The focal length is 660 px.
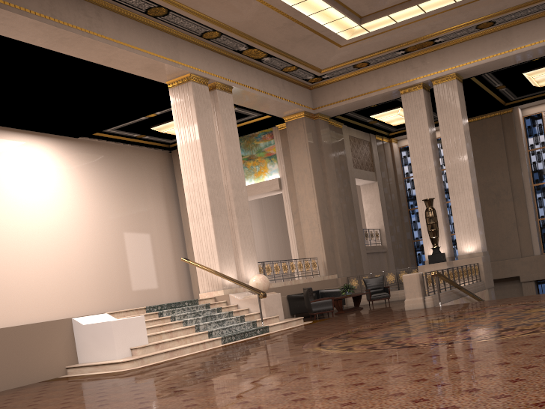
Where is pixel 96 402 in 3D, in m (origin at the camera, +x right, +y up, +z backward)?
(-1.93, -2.15, -7.07)

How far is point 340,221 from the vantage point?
21.9 meters

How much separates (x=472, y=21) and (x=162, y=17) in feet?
27.9

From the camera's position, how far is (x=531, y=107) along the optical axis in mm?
25469

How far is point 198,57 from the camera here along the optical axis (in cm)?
1679

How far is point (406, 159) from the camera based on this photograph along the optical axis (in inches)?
1104

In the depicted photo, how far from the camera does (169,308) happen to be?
570 inches

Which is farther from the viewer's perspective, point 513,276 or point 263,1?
point 513,276

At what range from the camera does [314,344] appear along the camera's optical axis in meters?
10.0

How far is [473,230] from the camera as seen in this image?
19.2 m

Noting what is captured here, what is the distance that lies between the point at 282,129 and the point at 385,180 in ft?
19.8

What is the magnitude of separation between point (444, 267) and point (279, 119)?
7499 mm

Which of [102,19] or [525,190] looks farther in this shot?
[525,190]

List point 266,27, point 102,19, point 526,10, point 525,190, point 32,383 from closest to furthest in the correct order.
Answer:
point 32,383, point 102,19, point 266,27, point 526,10, point 525,190

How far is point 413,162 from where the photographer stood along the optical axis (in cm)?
2021

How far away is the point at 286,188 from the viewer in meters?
22.5

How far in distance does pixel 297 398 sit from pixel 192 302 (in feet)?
33.0

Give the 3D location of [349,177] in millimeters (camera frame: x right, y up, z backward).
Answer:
(2722, 925, -23575)

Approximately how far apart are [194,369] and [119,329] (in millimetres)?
2771

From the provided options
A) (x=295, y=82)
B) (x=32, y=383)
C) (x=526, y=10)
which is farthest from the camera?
(x=295, y=82)

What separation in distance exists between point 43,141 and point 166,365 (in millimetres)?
11462

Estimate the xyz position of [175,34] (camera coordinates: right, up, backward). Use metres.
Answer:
(-2.25, 3.91, -16.16)

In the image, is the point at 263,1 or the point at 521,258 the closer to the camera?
the point at 263,1
